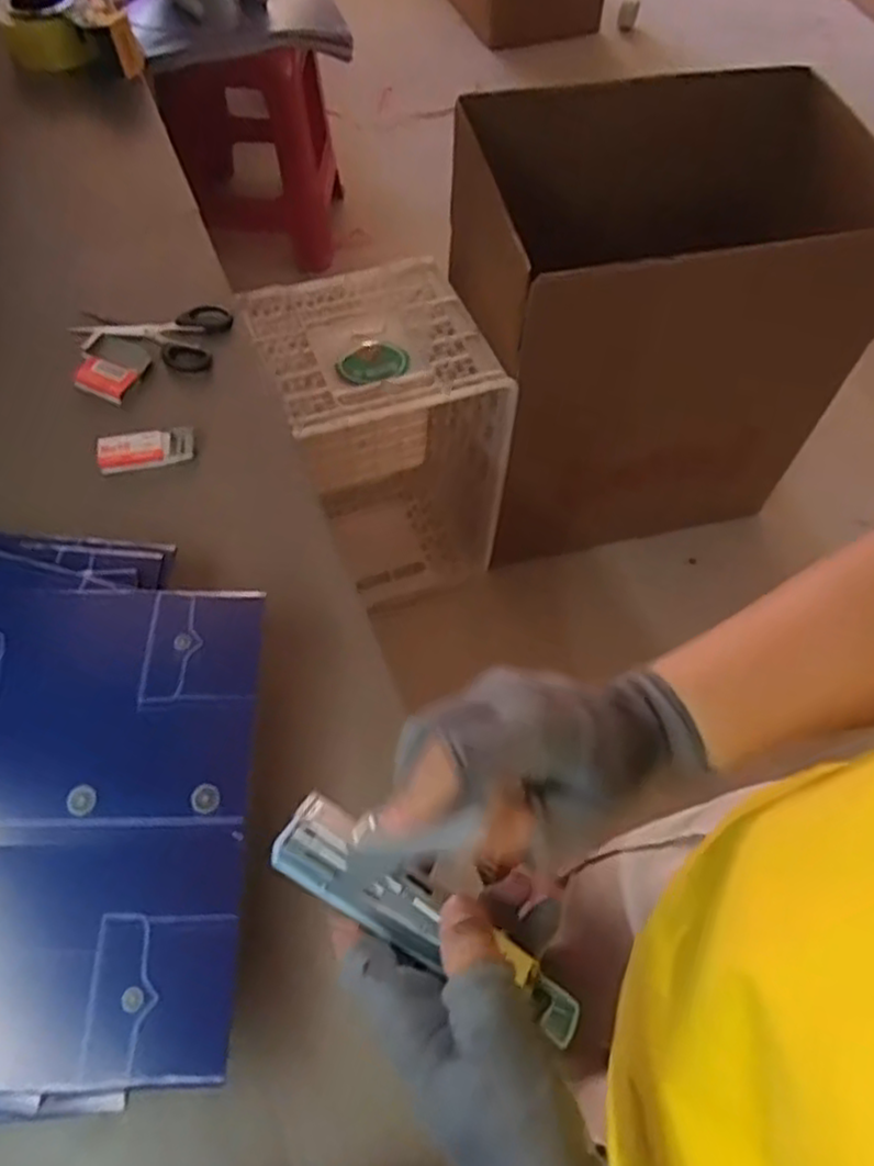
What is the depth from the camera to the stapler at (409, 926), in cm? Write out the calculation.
Opposite edges: (288, 821), (579, 1021)
True size across the line of sight ~ 16.0 cm
Apparent size = sqrt((579 - 288)**2 + (1021 - 821)**2) = 353 px
Focal length ~ 780 px
Depth = focal length * true size / apparent size = 780 * 16.0 / 353 = 35.4 cm
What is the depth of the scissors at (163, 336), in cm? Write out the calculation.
Opposite edges: (72, 332), (233, 319)
True size across the line of sight ~ 15.5 cm
Apparent size = sqrt((233 - 72)**2 + (332 - 319)**2) = 162 px
Depth = focal length * true size / apparent size = 780 * 15.5 / 162 = 74.6 cm
